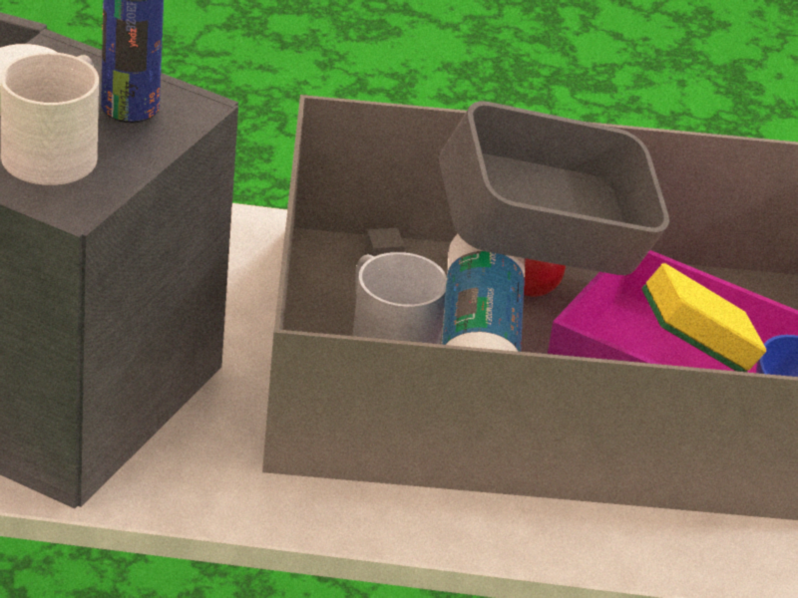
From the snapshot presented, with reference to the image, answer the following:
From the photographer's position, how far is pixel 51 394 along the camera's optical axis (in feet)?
6.984

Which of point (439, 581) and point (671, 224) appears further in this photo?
point (671, 224)

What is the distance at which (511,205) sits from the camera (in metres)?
2.264

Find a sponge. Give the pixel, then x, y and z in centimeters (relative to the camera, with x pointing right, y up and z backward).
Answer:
(703, 319), at (28.5, -1.9, -223.6)

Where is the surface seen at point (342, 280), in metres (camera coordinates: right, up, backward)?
(-0.059, 0.019, -2.506)

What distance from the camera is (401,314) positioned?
2.322 meters

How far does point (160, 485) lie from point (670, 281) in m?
0.517

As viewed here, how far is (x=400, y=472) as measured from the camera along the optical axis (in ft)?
7.400

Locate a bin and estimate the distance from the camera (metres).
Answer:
[552,189], 2.408 metres

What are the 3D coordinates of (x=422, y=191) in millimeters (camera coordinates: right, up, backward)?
(25, 114, -2539)

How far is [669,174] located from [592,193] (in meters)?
0.126

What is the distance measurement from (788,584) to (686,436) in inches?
6.52

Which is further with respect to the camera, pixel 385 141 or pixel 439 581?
pixel 385 141

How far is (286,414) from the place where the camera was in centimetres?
221.5

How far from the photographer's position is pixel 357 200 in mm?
2549

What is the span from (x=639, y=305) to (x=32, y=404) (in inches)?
27.38

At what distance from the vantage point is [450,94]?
4.036m

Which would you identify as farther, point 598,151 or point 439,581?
point 598,151

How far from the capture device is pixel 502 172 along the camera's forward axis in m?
2.392
